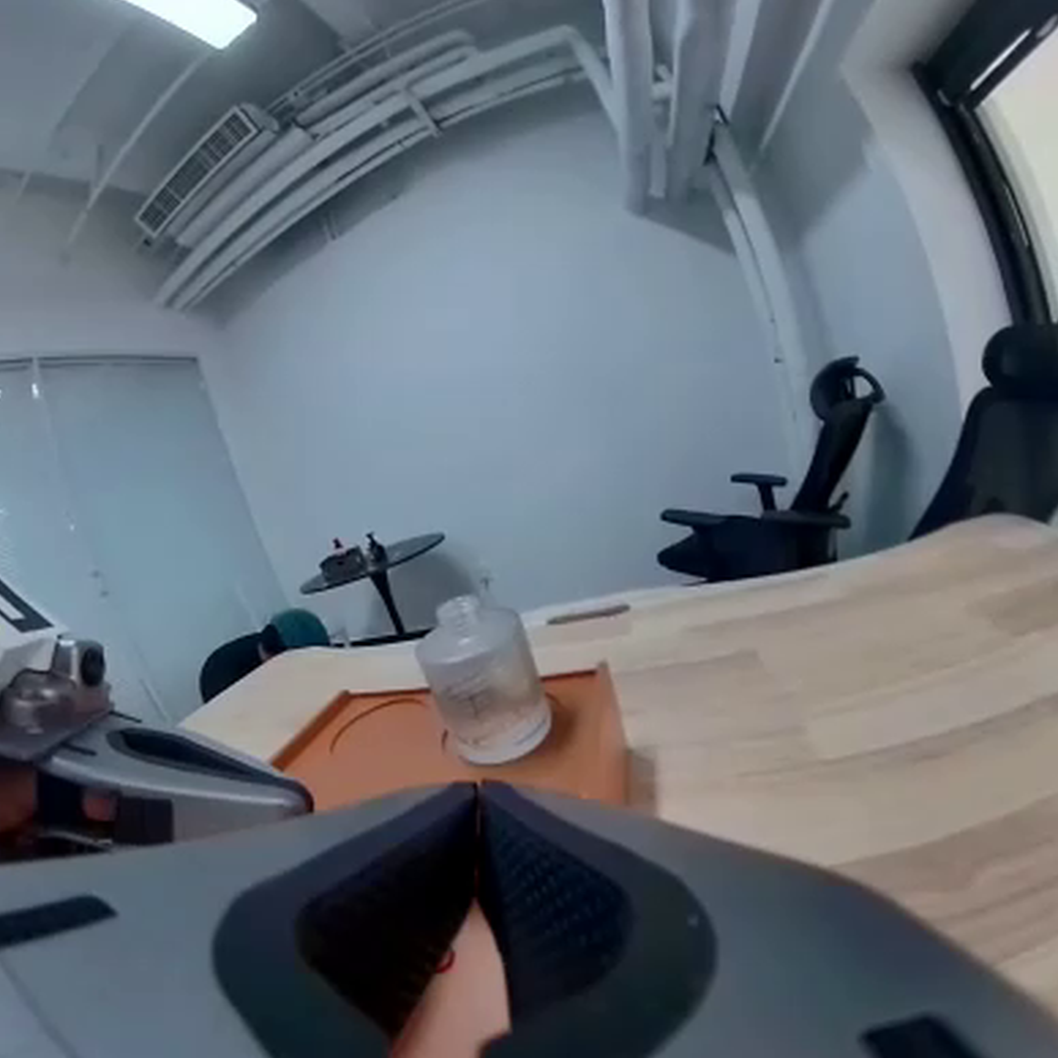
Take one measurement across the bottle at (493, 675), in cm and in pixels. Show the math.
Physical span ≈ 6.2 cm
Edges: (433, 696), (534, 662)
Span in pixels = √((534 - 433)² + (696 - 662)²) = 107 px
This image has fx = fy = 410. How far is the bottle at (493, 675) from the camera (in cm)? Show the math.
Depth = focal length × physical span / span in pixels = 410 × 6.2 / 107 = 23.8 cm
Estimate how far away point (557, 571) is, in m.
2.227
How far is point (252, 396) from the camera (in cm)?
237.0
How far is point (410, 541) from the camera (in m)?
2.137
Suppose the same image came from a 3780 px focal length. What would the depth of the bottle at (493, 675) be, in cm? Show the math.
Depth = focal length × physical span / span in pixels = 3780 × 6.2 / 107 = 219.0 cm
